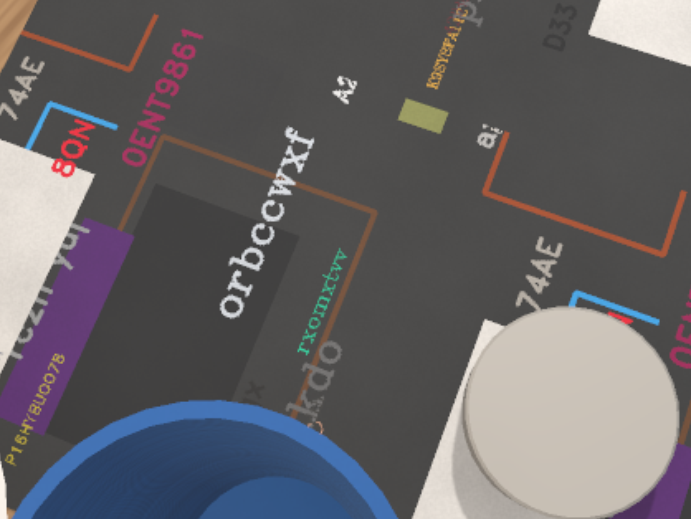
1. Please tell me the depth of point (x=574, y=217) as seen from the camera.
22.8 centimetres
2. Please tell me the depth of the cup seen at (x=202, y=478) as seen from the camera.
19.5 centimetres
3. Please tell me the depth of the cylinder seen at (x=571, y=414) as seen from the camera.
19.6 centimetres
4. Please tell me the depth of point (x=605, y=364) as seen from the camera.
19.8 centimetres
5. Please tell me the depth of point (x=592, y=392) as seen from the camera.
19.7 centimetres
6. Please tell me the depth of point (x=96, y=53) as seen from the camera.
25.1 centimetres
